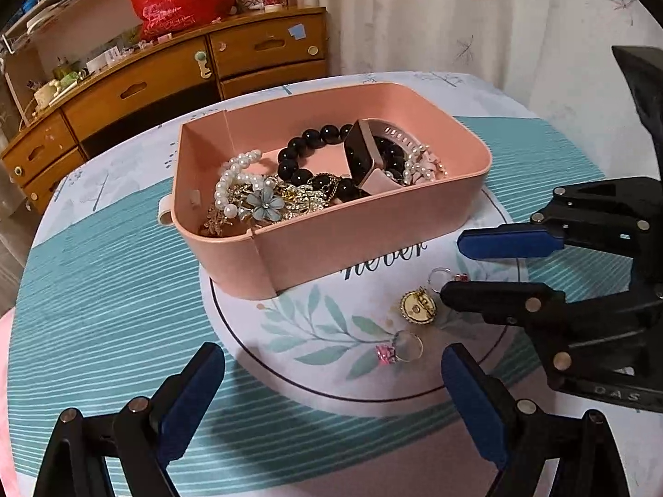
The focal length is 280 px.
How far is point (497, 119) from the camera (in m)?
0.254
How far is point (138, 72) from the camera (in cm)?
50.6
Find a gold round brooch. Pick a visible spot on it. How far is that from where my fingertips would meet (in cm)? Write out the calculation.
Where the fingertips would meet: at (329, 342), depth ≈ 13.1 cm
Gold round brooch: at (418, 306), depth ≈ 13.3 cm
Ahead = object depth - fingertip depth = 13.3 - 13.1 = 0.2 cm
Right of the fingertips ≈ 4.4 cm
Down from the fingertips ≈ -1.7 cm
Distance = √(ahead² + right² + down²) = √(0.2² + 4.4² + (-1.7)²) = 4.7 cm
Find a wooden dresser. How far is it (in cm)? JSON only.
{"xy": [156, 90], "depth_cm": 57.9}
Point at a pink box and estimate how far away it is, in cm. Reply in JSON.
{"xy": [358, 237], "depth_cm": 13.2}
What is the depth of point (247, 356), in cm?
12.6
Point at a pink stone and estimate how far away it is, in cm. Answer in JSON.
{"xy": [400, 348], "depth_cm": 12.6}
